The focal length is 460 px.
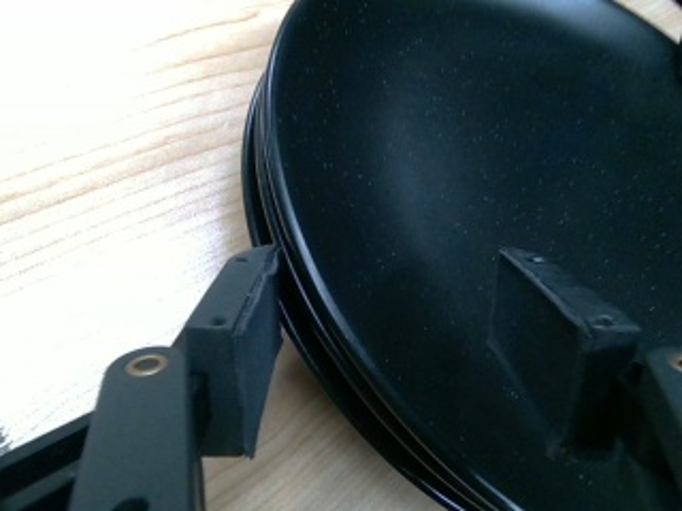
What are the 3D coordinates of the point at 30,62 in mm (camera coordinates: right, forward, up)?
(-100, 149, 62)

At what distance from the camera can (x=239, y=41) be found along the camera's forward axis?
7.22 inches

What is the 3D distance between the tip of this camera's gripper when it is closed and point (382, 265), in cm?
1.0

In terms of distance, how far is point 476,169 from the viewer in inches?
6.70

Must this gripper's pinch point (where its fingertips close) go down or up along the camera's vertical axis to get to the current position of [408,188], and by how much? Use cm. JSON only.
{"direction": "up", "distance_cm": 2.9}

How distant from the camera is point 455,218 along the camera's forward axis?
156 mm

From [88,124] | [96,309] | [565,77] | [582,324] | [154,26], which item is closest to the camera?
[582,324]

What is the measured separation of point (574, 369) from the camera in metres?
0.071

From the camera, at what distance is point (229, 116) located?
16.5cm

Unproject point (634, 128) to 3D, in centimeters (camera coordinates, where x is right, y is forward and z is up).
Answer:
(12.9, 20.0, 5.6)

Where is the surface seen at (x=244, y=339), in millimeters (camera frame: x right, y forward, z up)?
(-15, 72, -13)

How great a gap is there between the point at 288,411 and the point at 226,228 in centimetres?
5.8

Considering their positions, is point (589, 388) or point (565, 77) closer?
point (589, 388)

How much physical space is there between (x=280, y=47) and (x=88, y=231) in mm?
74

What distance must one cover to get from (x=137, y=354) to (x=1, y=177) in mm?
96

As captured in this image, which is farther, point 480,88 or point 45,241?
point 480,88

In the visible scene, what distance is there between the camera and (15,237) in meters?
0.124

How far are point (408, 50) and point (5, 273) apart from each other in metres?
0.148

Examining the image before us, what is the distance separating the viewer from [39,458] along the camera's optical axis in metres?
0.060

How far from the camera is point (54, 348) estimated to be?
0.115 meters

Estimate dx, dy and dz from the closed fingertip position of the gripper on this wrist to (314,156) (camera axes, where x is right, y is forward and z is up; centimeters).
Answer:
(-1.8, 1.0, 3.4)

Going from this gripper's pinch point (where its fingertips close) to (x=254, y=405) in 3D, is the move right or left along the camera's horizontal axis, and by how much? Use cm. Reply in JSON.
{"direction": "left", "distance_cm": 2.6}

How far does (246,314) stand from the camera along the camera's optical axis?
0.247ft

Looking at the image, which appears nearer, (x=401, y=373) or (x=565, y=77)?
(x=401, y=373)

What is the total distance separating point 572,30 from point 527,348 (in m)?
0.178

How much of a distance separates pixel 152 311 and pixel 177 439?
80 millimetres

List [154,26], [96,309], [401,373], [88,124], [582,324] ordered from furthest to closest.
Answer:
[154,26], [88,124], [96,309], [401,373], [582,324]
